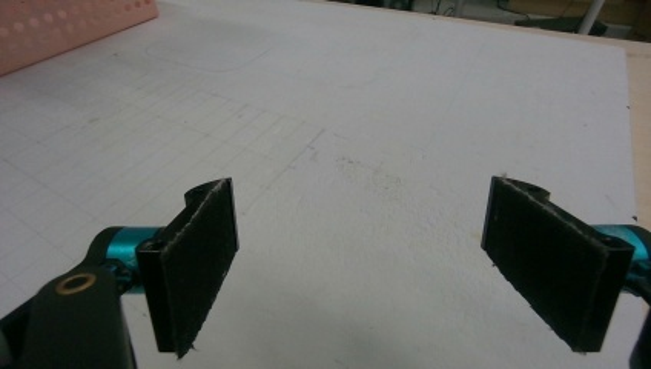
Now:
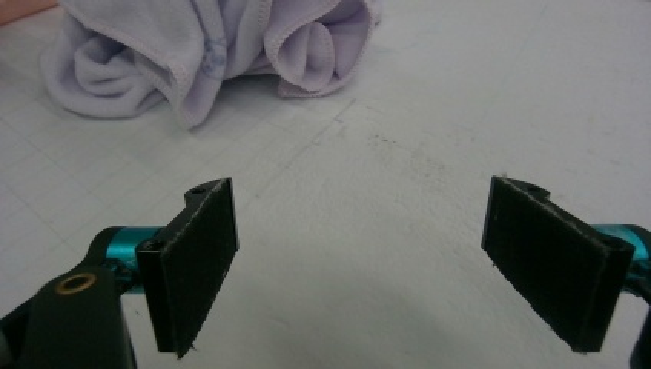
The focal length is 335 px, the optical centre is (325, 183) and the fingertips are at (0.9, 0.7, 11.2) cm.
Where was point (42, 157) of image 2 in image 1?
[33, 182]
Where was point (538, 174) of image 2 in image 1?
[478, 182]
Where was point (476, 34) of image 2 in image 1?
[426, 69]
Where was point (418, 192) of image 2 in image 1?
[379, 202]
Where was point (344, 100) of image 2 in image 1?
[315, 130]
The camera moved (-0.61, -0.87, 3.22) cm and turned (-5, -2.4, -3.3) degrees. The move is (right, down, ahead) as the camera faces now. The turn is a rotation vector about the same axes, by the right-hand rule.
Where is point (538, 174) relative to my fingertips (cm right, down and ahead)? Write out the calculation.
Same point in image 1: (478, 182)
Lens distortion: small
Without the rotation = (478, 182) rotated by (5, 2.4, 3.3) degrees = (496, 162)
Disparity in x = 496 - 538 = -42 px
Pixels from centre = 496 - 325 = 171 px
Depth = (focal length × move right - pixels from centre × move ahead) / disparity = (335 × (-0.61) - 171 × 3.22) / (-42) = (-204.35 - 550.62) / (-42) = -754.97 / (-42) = 18.0 cm
Right of the camera ≈ 11.6 cm
Down from the camera ≈ -0.5 cm
Offset = (right, down, depth) - fingertips = (11.6, -0.5, 18.0) - (0.9, 0.7, 11.2) = (10.7, -1.2, 6.8) cm
Between the fingers? no
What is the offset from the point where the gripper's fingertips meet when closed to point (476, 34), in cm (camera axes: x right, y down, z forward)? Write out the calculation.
Same point in image 1: (426, 69)
Lens distortion: small
Without the rotation = (426, 69) rotated by (5, 2.4, 3.3) degrees = (453, 40)
Disparity in x = 453 - 476 = -23 px
Pixels from centre = 453 - 325 = 128 px
Depth = (focal length × move right - pixels from centre × move ahead) / disparity = (335 × (-0.61) - 128 × 3.22) / (-23) = (-204.35 - 412.16) / (-23) = -616.51 / (-23) = 26.8 cm
Right of the camera ≈ 12.2 cm
Down from the camera ≈ -12.1 cm
Offset = (right, down, depth) - fingertips = (12.2, -12.1, 26.8) - (0.9, 0.7, 11.2) = (11.3, -12.8, 15.6) cm
Between the fingers? no
